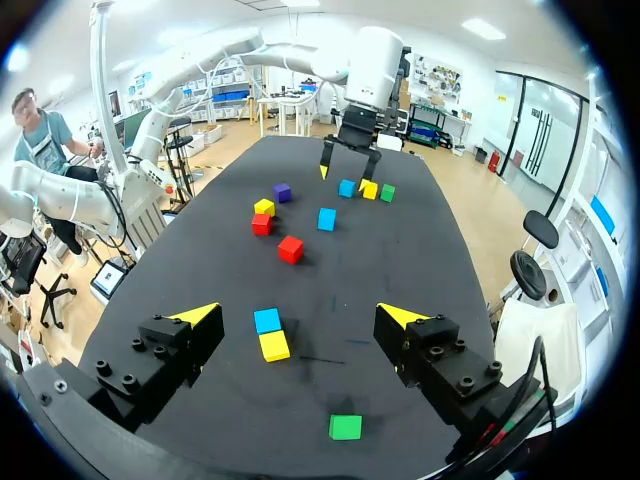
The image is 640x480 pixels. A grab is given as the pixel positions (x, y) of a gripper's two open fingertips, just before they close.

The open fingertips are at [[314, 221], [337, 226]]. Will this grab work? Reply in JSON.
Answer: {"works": true}

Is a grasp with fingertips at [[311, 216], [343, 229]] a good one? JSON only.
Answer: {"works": true}

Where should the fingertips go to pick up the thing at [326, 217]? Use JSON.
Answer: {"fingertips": [[314, 221], [339, 224]]}

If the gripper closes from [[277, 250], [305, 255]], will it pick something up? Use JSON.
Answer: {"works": true}

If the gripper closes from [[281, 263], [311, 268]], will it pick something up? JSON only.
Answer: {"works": false, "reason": "slips"}

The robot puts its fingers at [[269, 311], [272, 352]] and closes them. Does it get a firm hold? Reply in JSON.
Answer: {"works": false, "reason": "finger_hits_object"}

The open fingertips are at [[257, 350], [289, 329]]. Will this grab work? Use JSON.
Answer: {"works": true}

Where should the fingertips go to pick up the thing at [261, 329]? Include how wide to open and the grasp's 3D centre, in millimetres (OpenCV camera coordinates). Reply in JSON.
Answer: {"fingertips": [[253, 342], [292, 333]], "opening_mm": 52, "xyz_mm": [-44, 136, 247]}

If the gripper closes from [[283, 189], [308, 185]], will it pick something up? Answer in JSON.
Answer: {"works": false, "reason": "misses"}

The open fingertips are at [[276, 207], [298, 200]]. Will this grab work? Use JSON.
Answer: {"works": false, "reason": "misses"}

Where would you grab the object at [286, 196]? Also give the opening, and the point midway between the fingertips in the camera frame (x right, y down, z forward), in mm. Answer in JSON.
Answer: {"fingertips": [[271, 199], [292, 193]], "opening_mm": 53, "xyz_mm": [-56, -84, 482]}

